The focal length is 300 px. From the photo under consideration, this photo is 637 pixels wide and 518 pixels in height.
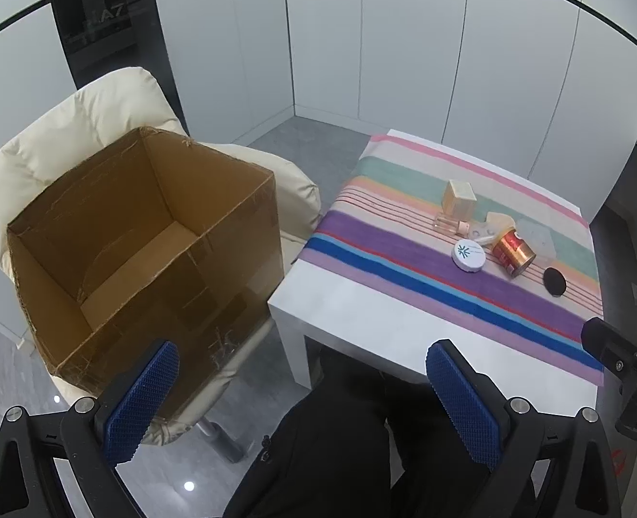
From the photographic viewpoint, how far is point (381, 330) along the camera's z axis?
365 mm

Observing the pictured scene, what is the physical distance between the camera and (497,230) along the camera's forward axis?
443 mm

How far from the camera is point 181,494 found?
21.39 inches

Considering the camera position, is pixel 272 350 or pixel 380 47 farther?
pixel 380 47

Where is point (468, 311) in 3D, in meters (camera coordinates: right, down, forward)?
(0.214, 0.074, 0.377)

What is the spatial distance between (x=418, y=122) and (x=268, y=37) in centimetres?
87.1

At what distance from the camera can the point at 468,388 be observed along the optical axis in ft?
0.250

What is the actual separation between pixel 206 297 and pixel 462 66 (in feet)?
4.355

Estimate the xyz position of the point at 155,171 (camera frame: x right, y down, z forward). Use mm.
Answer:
(-283, -154, 443)

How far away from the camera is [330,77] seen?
1.369 metres

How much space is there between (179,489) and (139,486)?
13.6 cm

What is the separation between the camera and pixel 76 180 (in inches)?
12.77

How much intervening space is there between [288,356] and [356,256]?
10.34 inches

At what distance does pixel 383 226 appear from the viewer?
1.546ft

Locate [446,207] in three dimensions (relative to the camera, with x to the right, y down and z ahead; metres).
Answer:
(0.226, -0.089, 0.481)

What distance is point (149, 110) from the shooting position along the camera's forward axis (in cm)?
49.2

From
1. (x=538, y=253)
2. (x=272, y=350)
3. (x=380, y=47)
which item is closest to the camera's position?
(x=538, y=253)

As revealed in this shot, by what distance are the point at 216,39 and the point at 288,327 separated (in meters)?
1.215

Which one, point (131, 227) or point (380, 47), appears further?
point (380, 47)

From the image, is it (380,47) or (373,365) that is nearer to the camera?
(373,365)

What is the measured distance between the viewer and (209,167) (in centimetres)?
34.1

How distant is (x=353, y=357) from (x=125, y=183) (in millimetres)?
453

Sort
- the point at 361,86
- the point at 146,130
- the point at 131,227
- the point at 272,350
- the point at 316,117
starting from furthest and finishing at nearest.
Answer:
the point at 316,117, the point at 361,86, the point at 272,350, the point at 131,227, the point at 146,130
